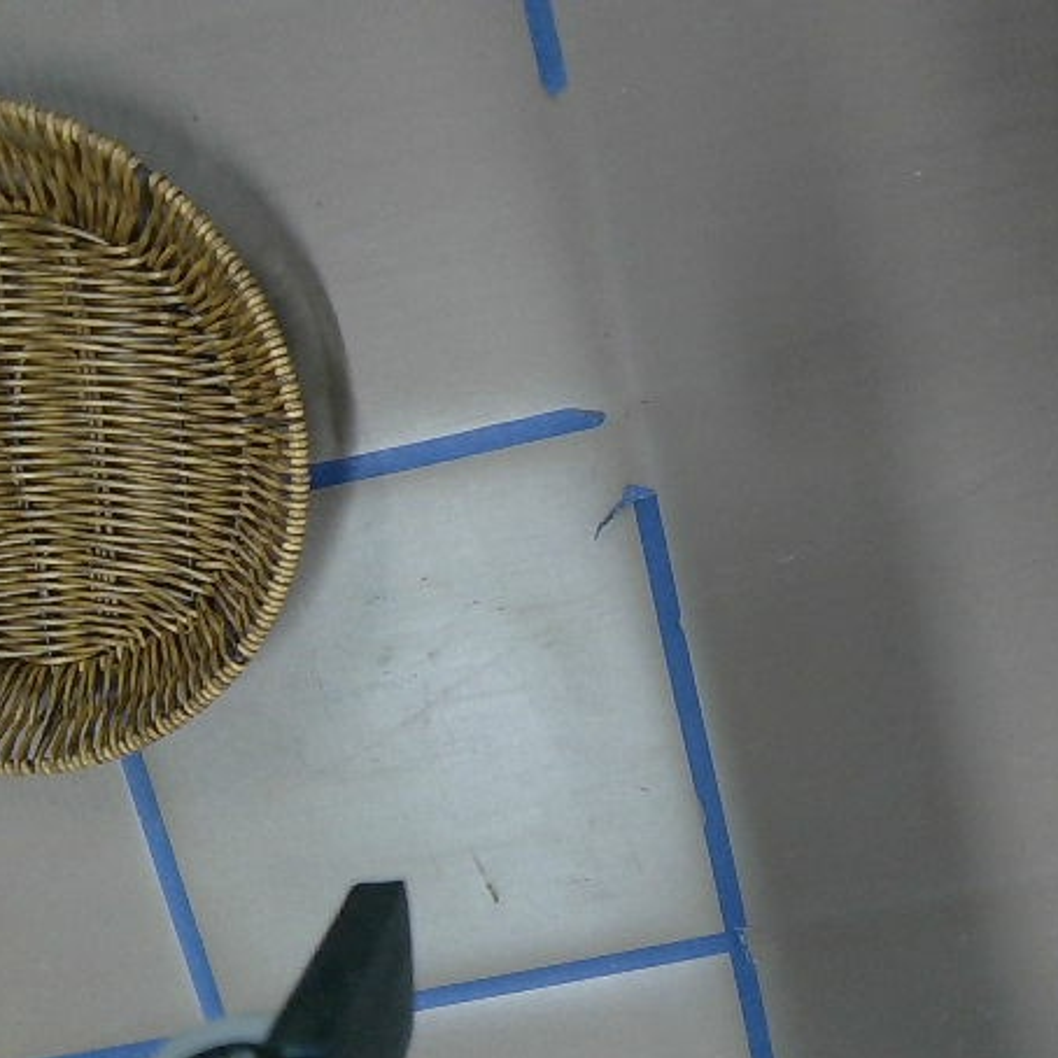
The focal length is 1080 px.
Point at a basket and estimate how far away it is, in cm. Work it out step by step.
Position in the image: (87, 371)
Endpoints: (92, 133), (92, 763)
Span in the image = 763 - 133 = 630 px
Actual span ~ 22.5 cm
Depth = focal length * actual span / span in the image = 1080 * 22.5 / 630 = 38.6 cm
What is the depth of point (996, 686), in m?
0.442
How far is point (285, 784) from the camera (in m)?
0.449
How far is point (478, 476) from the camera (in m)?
0.424
